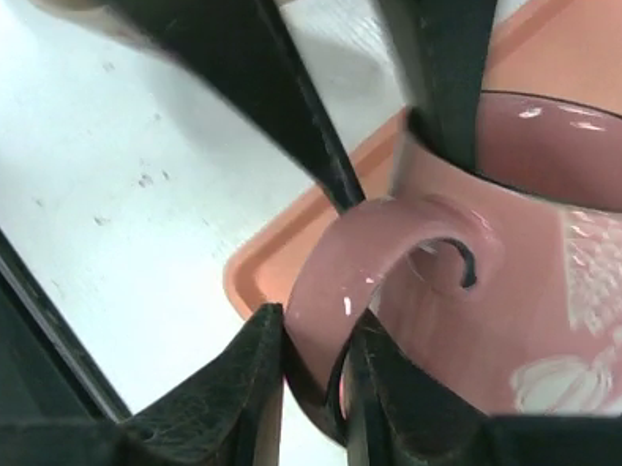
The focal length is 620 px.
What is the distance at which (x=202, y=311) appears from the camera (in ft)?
1.315

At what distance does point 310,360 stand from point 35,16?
1.356 feet

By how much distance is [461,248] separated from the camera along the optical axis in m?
0.134

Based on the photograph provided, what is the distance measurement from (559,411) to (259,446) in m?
0.096

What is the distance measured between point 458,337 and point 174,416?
0.266 feet

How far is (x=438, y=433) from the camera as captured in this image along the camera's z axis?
0.238ft

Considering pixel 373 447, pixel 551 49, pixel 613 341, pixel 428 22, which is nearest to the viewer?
pixel 373 447

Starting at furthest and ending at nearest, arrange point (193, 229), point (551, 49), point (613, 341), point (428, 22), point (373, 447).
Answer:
point (193, 229), point (551, 49), point (613, 341), point (428, 22), point (373, 447)

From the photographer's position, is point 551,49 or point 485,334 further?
point 551,49

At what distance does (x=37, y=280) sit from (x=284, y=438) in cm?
20.6

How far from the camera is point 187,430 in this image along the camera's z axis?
75mm

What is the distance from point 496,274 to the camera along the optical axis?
0.134 m

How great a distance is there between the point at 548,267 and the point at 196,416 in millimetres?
84

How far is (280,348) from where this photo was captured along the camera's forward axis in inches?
4.69

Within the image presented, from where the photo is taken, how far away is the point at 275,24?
10.6 centimetres

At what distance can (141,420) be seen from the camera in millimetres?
79

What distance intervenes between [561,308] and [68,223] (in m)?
0.371

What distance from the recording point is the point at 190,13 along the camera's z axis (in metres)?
0.096

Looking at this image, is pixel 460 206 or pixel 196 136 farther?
pixel 196 136

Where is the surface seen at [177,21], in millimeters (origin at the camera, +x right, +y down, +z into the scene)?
(-20, -32, 96)

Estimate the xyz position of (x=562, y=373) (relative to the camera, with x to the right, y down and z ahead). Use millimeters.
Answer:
(58, 33, 141)

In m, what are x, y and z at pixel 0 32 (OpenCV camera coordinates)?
(-0.222, -0.144, 0.450)

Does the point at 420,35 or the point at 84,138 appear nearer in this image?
the point at 420,35
